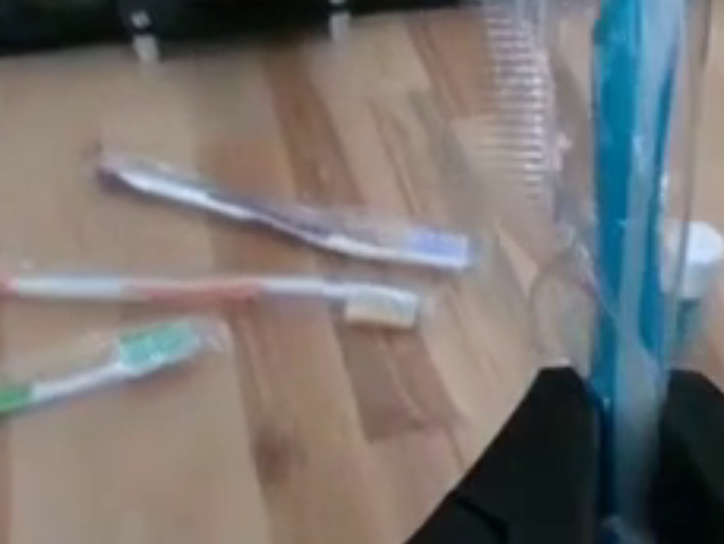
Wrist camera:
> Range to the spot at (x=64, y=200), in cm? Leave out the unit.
50.9
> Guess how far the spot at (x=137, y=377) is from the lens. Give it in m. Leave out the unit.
0.438
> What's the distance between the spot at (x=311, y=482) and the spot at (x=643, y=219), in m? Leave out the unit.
0.321
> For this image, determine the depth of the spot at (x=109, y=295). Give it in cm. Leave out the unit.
46.7
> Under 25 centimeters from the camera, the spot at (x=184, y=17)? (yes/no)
No
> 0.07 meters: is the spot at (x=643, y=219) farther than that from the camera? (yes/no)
Yes
